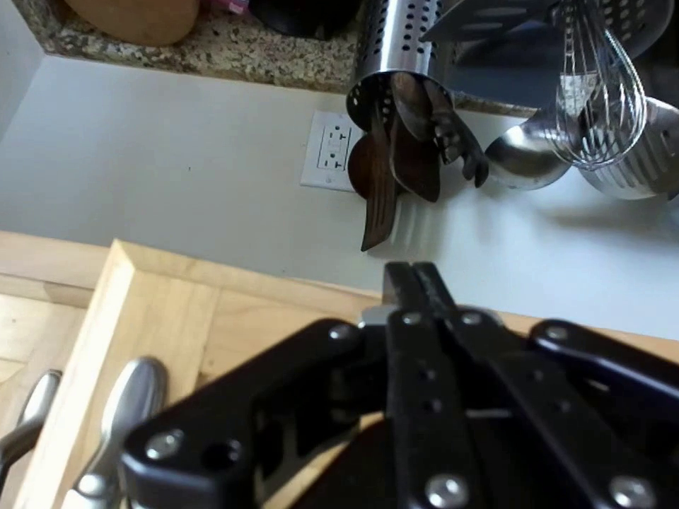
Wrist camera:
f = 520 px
the point at (269, 30) camera range = 69.5 centimeters
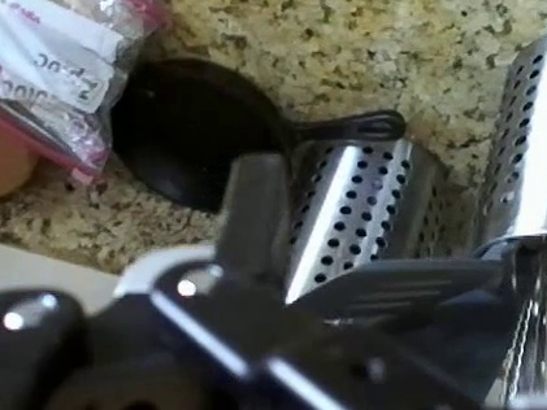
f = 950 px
the point at (89, 127) camera range = 68.8 centimeters
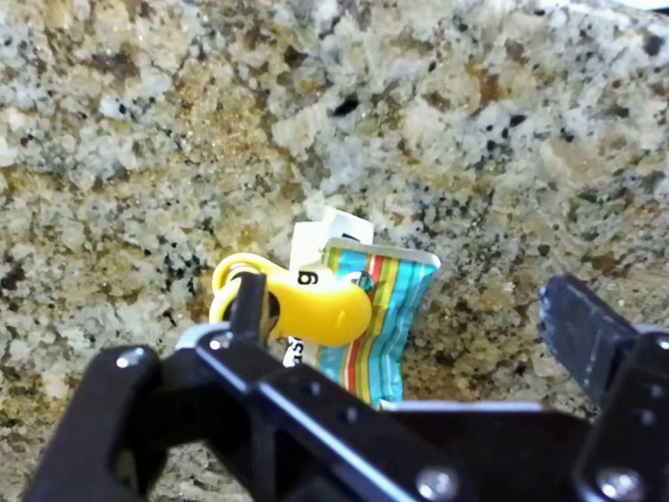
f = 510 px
the point at (483, 392) camera range = 27.6 centimeters
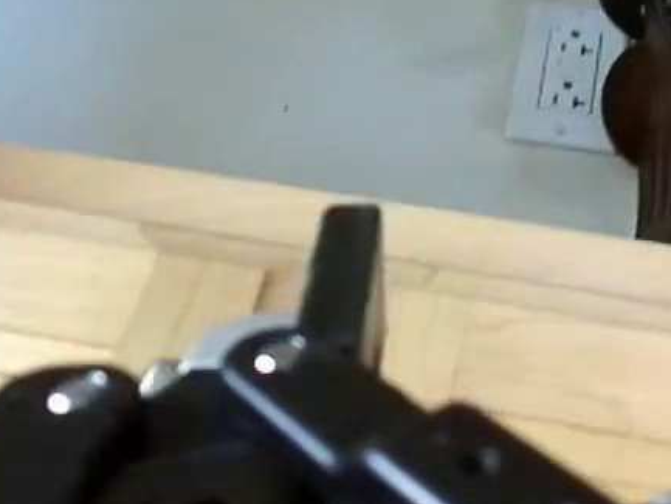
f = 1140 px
the point at (536, 185) camera range = 67.2 centimeters
